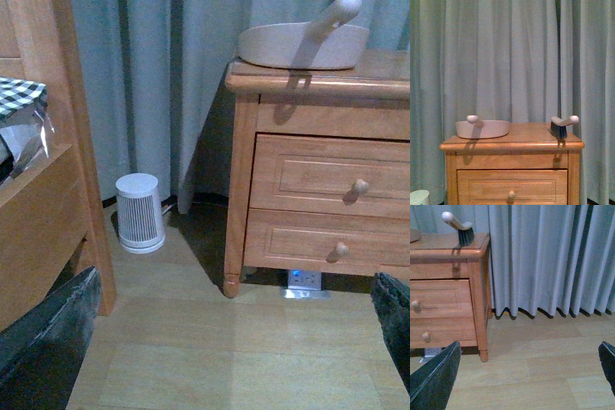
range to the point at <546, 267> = 36.0 inches
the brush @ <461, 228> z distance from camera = 22.1 inches
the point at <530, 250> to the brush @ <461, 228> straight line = 15.7 inches
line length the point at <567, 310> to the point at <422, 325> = 30.0 inches
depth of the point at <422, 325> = 25.5 inches
